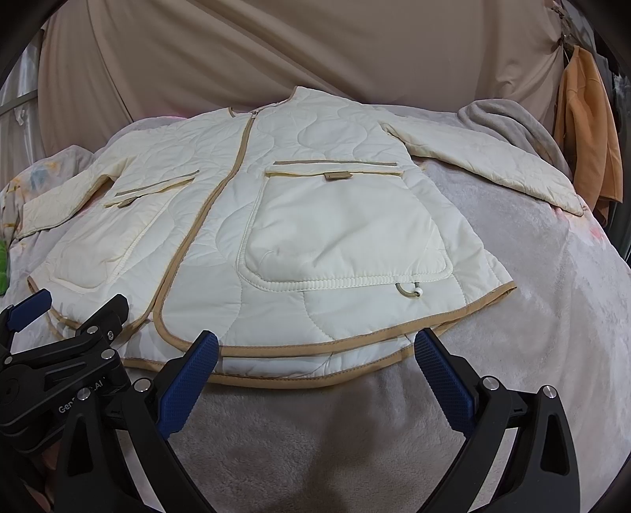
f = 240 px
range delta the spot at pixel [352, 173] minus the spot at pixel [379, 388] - 13cm
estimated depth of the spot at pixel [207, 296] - 15cm
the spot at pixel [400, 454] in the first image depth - 10cm
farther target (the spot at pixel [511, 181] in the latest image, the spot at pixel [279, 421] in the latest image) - The spot at pixel [511, 181] in the latest image
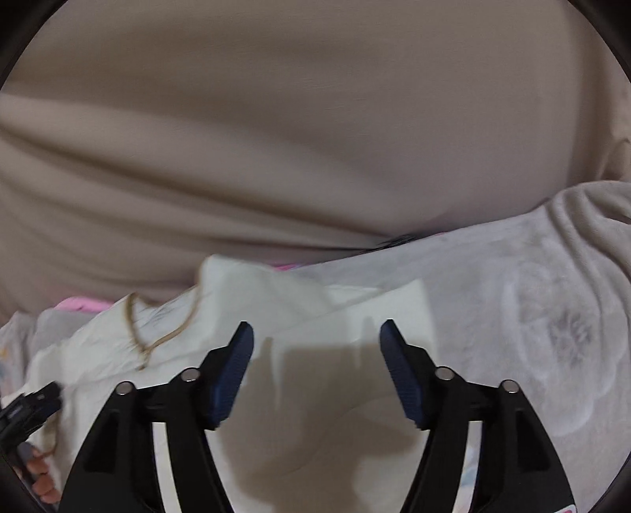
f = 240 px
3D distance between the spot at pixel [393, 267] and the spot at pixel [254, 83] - 17cm
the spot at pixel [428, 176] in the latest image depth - 20cm
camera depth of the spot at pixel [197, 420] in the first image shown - 11cm
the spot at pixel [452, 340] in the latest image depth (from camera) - 14cm
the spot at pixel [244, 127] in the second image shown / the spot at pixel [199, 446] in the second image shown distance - 17cm
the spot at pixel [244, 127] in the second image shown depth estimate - 14cm
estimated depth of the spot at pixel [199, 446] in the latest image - 4cm
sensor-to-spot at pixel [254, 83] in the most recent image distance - 12cm
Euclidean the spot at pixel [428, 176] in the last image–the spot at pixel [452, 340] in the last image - 15cm
